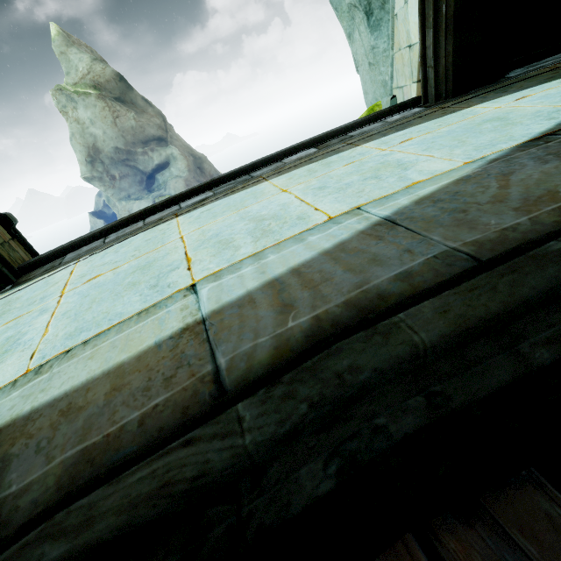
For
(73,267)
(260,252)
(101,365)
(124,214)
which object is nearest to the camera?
(101,365)

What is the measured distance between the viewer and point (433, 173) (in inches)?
54.8

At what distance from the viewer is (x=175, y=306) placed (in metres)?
1.14

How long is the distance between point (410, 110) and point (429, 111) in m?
0.66

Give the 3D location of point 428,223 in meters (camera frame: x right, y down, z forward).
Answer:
(0.53, -0.21, 1.01)

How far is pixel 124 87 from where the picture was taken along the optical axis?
36.2 metres

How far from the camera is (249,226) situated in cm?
171

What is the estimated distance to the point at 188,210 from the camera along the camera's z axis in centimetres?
285

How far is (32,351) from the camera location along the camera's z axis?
49.4 inches

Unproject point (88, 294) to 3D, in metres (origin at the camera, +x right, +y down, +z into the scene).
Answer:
(-1.14, 0.09, 1.67)

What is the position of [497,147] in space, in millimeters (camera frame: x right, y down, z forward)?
(1077, -659, 1393)

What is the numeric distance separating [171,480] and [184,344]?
18.7 inches

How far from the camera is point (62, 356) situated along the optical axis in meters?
1.12

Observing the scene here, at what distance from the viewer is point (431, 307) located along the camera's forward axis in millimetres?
577

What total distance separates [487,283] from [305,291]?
1.58 ft

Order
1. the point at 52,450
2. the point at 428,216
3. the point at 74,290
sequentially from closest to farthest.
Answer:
1. the point at 52,450
2. the point at 428,216
3. the point at 74,290

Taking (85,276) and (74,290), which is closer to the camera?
(74,290)

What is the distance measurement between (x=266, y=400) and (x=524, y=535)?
0.76m

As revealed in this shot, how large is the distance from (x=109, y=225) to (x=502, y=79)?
4734 millimetres

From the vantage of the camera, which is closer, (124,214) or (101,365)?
(101,365)

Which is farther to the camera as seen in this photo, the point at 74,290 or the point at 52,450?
the point at 74,290

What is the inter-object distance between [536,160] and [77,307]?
7.48ft

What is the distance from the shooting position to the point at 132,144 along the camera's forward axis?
120ft
